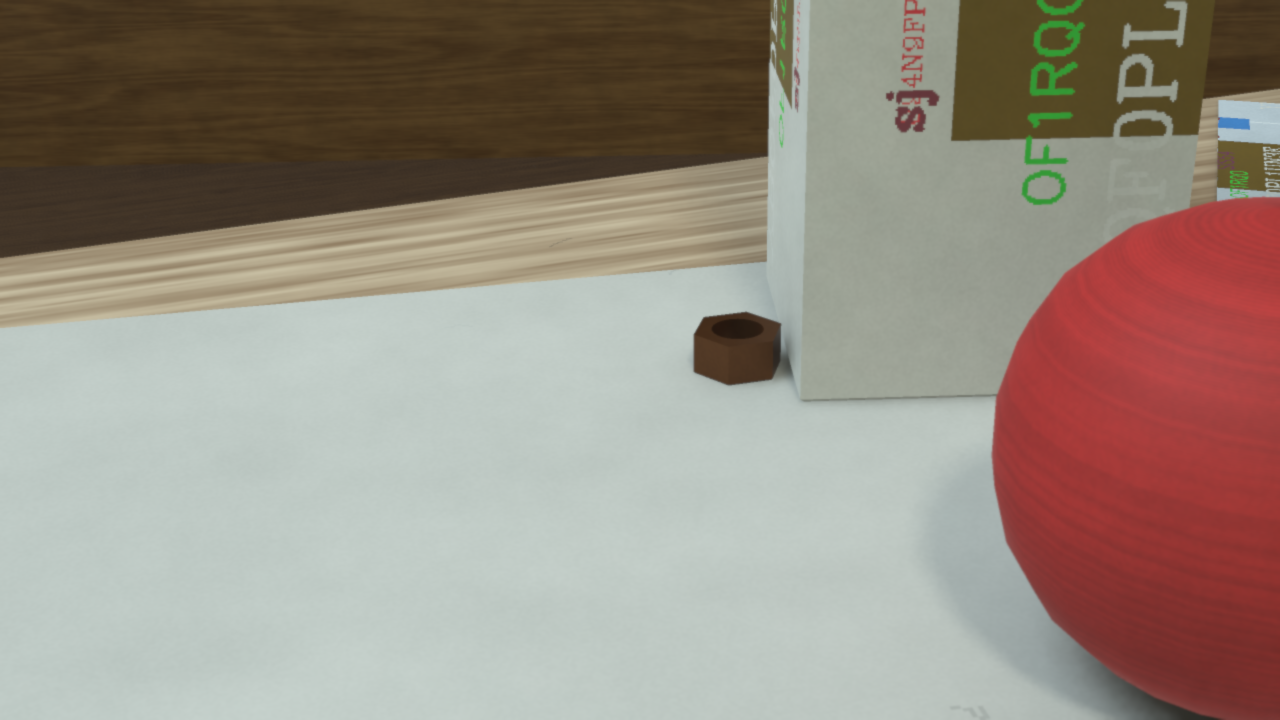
the spot at <468, 558> compared to the nut at <737, 348>, nearer	The spot at <468, 558>
range to the spot at <864, 566>	26.4cm
line length the nut at <737, 348> to the spot at <249, 186>	272.3cm
farther object (the spot at <377, 579> | the spot at <249, 186>)	The spot at <249, 186>
